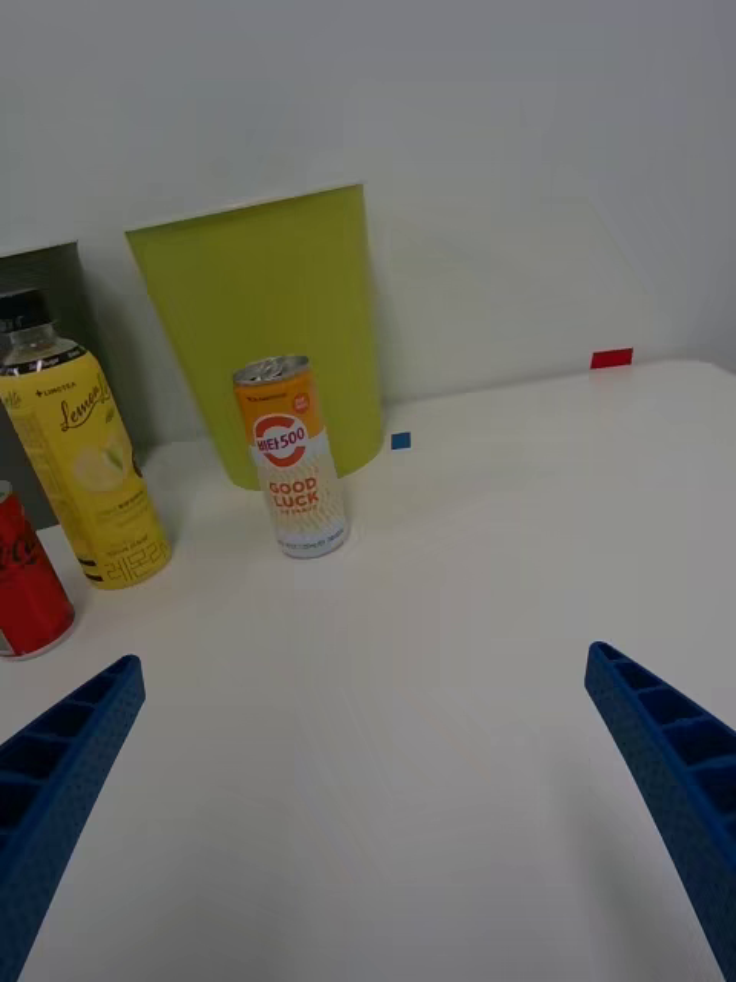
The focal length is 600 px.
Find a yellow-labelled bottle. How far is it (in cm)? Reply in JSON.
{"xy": [78, 468], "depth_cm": 39.2}
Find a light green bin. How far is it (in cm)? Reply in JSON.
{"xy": [269, 315], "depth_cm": 45.2}
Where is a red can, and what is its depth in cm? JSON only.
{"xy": [23, 576], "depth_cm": 36.4}
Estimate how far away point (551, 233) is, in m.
0.594
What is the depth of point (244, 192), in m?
0.566
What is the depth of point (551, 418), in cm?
57.0
